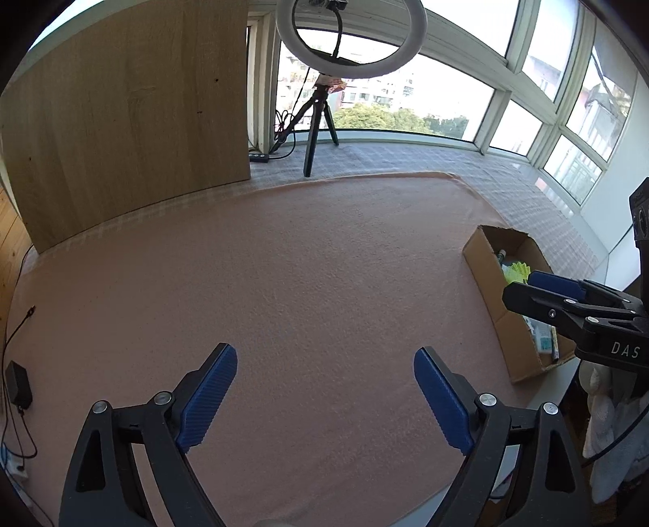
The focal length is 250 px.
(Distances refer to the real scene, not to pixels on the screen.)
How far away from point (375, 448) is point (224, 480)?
159 millimetres

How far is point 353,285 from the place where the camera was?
332 mm

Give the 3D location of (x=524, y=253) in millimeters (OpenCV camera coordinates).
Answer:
(410, -49, 396)

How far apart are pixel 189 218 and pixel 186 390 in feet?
1.23

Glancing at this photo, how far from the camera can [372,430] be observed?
0.733 ft

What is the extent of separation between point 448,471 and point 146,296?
437 mm

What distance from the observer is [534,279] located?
0.552ft

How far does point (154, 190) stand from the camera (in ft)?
1.21

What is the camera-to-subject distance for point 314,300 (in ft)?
1.02

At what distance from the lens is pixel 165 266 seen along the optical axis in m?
0.31

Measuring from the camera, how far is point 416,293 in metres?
0.34

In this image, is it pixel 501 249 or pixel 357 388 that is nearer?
pixel 357 388

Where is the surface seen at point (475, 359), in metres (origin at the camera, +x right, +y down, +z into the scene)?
(0.203, 0.113, 0.284)

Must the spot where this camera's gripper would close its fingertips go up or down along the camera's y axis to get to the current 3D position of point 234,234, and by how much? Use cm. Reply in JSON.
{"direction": "up", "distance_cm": 10.0}

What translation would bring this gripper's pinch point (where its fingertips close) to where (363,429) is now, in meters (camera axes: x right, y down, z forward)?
(0.039, 0.124, 0.093)

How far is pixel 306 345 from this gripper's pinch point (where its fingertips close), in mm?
151

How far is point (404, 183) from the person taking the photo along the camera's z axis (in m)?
0.51

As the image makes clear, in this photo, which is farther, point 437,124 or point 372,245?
point 437,124

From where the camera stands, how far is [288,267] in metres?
0.34

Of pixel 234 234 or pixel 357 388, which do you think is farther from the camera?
pixel 234 234

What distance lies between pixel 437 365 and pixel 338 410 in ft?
0.58

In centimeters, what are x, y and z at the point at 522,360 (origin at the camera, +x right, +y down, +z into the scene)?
(26.9, 11.5, 24.9)

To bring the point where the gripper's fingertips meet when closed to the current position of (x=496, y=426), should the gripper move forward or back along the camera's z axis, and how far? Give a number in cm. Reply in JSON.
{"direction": "back", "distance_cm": 7.8}

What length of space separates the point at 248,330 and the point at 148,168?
0.35 meters

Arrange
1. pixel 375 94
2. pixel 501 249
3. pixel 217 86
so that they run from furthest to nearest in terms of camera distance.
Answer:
pixel 375 94
pixel 501 249
pixel 217 86

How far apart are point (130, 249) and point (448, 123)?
1.02 metres

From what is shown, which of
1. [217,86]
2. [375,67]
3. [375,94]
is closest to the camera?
[217,86]
